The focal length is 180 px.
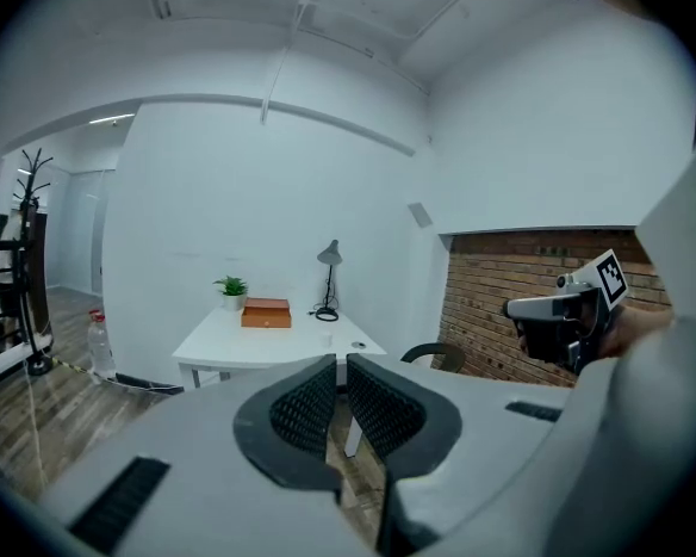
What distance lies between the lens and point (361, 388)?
0.300ft

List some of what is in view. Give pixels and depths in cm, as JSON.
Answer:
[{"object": "desk", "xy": [260, 340], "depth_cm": 68.6}]

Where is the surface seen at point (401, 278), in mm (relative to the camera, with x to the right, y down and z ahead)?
(449, 3, 1501)

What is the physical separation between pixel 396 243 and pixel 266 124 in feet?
4.334

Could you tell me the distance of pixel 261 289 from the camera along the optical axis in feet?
3.523

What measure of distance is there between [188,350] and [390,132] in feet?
6.182

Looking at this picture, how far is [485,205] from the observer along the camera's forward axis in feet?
3.304

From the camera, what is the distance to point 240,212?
954 millimetres

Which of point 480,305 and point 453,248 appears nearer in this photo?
point 480,305

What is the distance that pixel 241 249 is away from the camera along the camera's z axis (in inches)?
39.04

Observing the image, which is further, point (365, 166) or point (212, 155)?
point (365, 166)

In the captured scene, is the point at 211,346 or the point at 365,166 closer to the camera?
the point at 211,346

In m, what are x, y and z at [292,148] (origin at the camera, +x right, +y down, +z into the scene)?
(-0.368, -0.878, 1.011)

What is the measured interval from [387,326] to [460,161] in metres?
1.478

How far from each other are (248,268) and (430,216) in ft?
4.636

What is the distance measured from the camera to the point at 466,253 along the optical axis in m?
1.316

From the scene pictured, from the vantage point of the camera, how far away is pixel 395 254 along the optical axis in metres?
1.443

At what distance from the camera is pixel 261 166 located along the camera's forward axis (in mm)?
955
